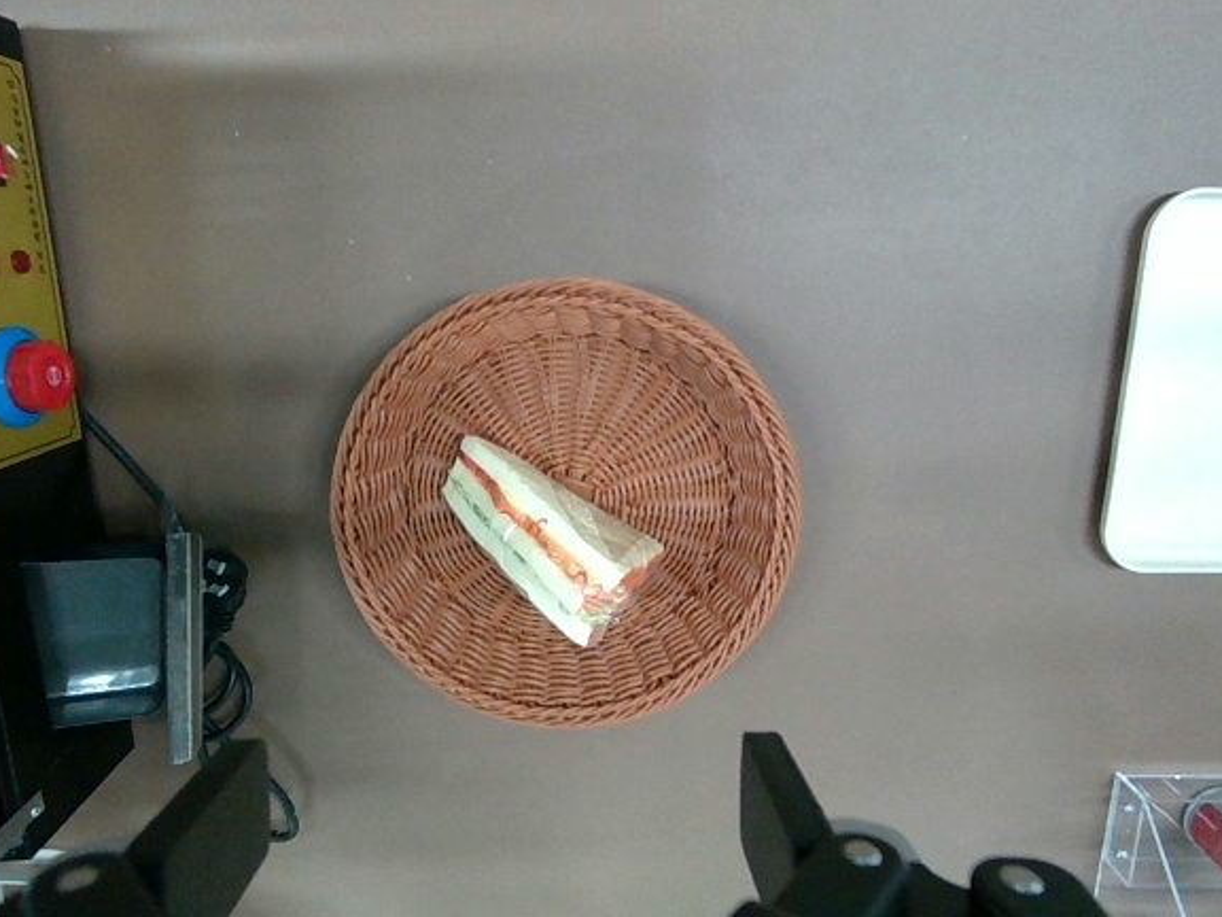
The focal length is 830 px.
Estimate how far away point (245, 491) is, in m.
0.566
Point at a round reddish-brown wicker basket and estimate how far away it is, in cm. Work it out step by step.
Position in the image: (429, 601)
Edge pixels: (331, 529), (797, 477)
Size in the image = sqrt((797 - 331)**2 + (529 - 477)**2) = 469 px
Physical size ~ 29.4 cm
Distance from the camera = focal length * physical size / size in the image = 830 * 29.4 / 469 = 52.0 cm
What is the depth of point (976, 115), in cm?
53.0
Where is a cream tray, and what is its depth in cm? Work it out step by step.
Position in the image: (1212, 387)
Edge pixels: (1197, 189), (1197, 572)
Size in the image = 572 - 189 = 383 px
Physical size ~ 26.9 cm
Distance from the camera = focal length * physical size / size in the image = 830 * 26.9 / 383 = 58.3 cm
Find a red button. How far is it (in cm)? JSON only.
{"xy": [45, 376], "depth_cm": 48.0}
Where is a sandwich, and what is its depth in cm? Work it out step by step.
Position in the image: (550, 542)
Edge pixels: (511, 580), (566, 489)
Size in the image = sqrt((566 - 511)**2 + (580 - 489)**2) = 106 px
Physical size ~ 6.4 cm
Distance from the camera = focal length * physical size / size in the image = 830 * 6.4 / 106 = 50.1 cm
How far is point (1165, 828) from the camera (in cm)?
63.5
